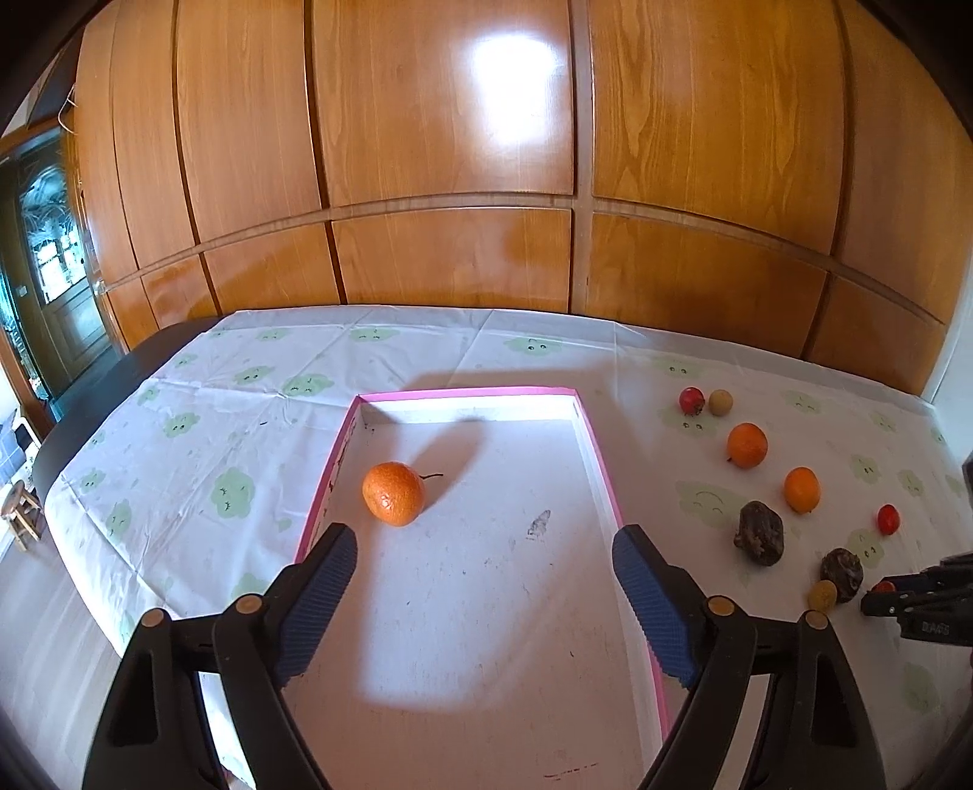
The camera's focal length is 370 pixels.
<question>Which one is deeper in the image, the orange at (393, 492) or the red round fruit at (691, 398)?</question>
<answer>red round fruit</answer>
<question>Tell me how wide the orange at (393, 492) is. (Unit: metres) Digits only.</question>
<answer>0.041</answer>
